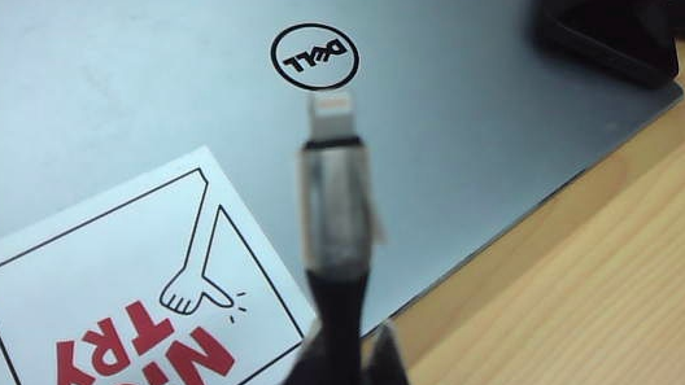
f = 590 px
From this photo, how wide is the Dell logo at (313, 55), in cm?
4.0 cm

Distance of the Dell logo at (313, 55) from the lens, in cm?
27.1 cm

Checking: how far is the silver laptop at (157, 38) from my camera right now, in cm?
25.6 cm

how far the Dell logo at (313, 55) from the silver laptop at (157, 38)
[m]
0.067 m

